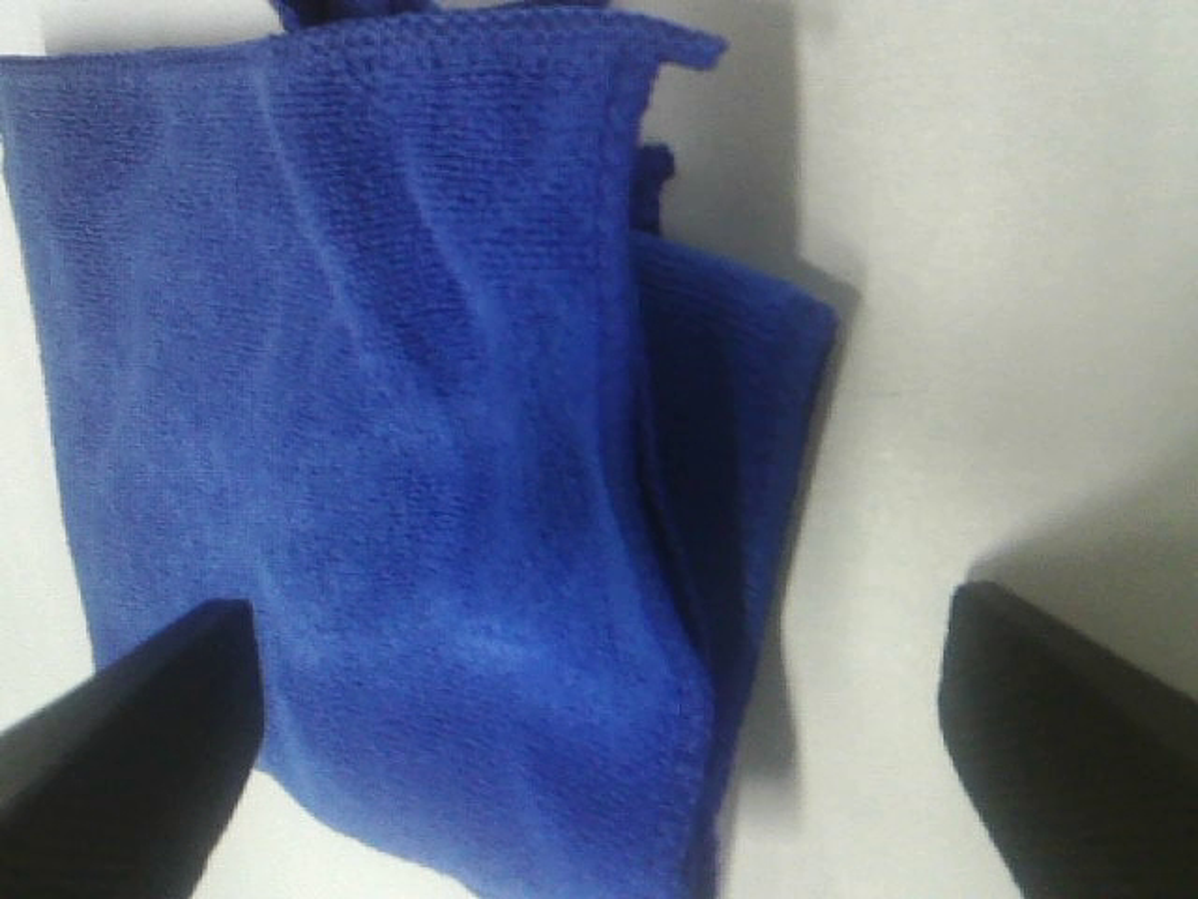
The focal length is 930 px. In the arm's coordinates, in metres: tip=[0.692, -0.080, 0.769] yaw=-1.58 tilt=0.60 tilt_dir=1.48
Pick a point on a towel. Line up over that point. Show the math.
Towel: at (412, 431)
Spot straight below the gripper: (638, 628)
Offset right in the image ≈ -0.039 m
Offset up in the image ≈ 0.021 m
Image right, in the arm's axes = (cos(yaw), sin(yaw)) = (cos(-1.58), sin(-1.58)) = (-0.009, -1.000)
Image up, in the arm's axes = (-sin(yaw), cos(yaw)) = (1.000, -0.009)
Move = offset right × image right + offset up × image up = -0.039 × (-0.009, -1.000) + 0.021 × (1.000, -0.009) = (0.021, 0.039) m
Target = tip + move = (0.692, -0.080) + (0.021, 0.039) = (0.713, -0.041) m
Distance to move = √(0.021² + 0.039²) = 0.044 m
Lined up before the move (within 0.02 m)? 0.044 ≥ 0.02, so no
